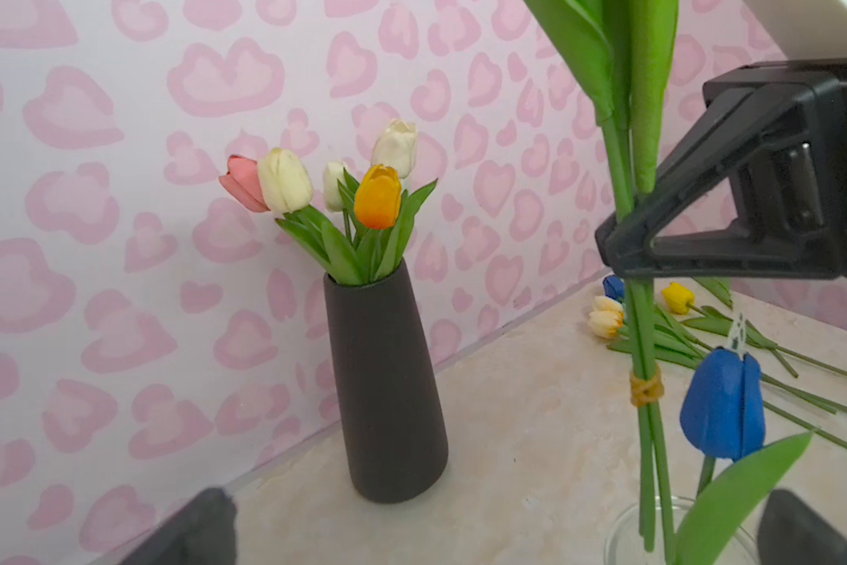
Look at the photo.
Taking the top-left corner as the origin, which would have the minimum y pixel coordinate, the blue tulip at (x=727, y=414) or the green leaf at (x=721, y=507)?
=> the blue tulip
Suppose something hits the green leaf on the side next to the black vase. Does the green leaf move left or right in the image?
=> right
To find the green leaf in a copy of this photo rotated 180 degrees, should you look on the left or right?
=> left
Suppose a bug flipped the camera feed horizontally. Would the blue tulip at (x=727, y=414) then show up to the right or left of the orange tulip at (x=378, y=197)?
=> left
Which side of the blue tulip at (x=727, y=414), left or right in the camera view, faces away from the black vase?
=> right
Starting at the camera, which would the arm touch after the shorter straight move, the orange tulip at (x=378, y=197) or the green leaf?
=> the green leaf
